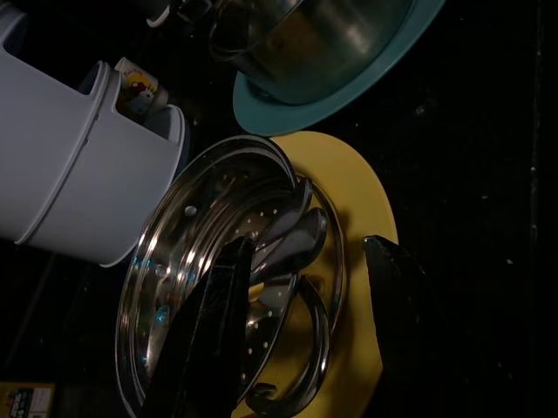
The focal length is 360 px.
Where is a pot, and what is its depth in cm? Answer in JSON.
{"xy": [299, 48], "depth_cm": 23.0}
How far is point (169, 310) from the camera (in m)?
0.259
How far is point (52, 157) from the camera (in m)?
0.331
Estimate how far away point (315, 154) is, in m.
0.231
